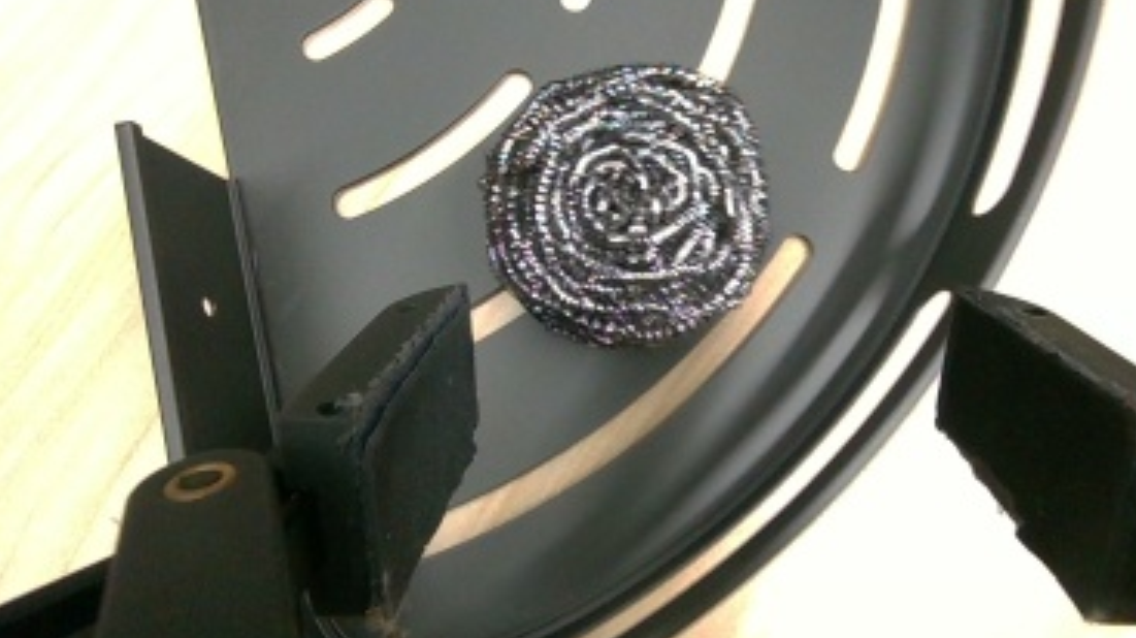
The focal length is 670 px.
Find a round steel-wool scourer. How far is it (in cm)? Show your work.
Position in the image: (629, 202)
Opposite edges: (488, 223), (765, 188)
Span in pixels = √((765 - 488)² + (223 - 188)²) = 279 px
Actual span ≈ 5.4 cm
Distance = focal length · actual span / span in pixels = 670 · 5.4 / 279 = 13.0 cm
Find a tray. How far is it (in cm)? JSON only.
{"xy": [923, 7], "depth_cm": 17.8}
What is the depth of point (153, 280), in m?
0.123
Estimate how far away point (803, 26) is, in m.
0.176
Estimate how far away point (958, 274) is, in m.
0.161
